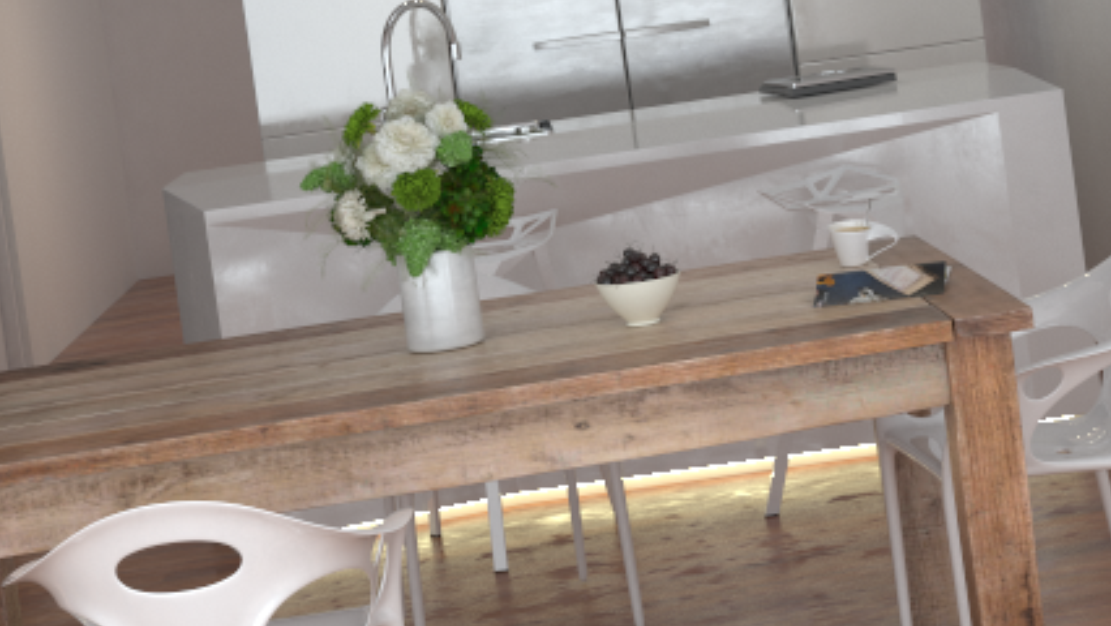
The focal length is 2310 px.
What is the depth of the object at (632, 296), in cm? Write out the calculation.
Endpoints: (598, 294), (679, 281)
True span ~ 13.8 cm
Apparent span = sqrt((679 - 598)**2 + (294 - 281)**2) = 82 px
Distance from the camera = focal length * true span / apparent span = 2310 * 13.8 / 82 = 388.8 cm
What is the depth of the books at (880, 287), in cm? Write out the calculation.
Endpoints: (815, 291), (947, 273)
True span ~ 22.7 cm
Apparent span = sqrt((947 - 815)**2 + (291 - 273)**2) = 133 px
Distance from the camera = focal length * true span / apparent span = 2310 * 22.7 / 133 = 394.3 cm
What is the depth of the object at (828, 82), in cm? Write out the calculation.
Endpoints: (760, 91), (895, 71)
True span ~ 37.8 cm
Apparent span = sqrt((895 - 760)**2 + (91 - 71)**2) = 136 px
Distance from the camera = focal length * true span / apparent span = 2310 * 37.8 / 136 = 642.0 cm
